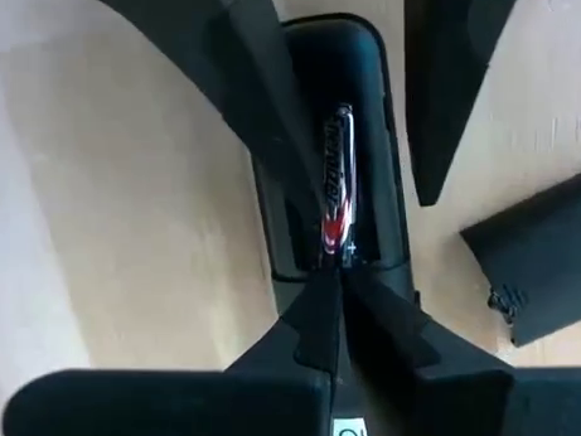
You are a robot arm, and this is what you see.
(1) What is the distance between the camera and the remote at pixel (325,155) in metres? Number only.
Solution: 0.101
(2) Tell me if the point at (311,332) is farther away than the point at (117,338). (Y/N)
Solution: N.
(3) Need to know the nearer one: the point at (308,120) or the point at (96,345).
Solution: point at (308,120)
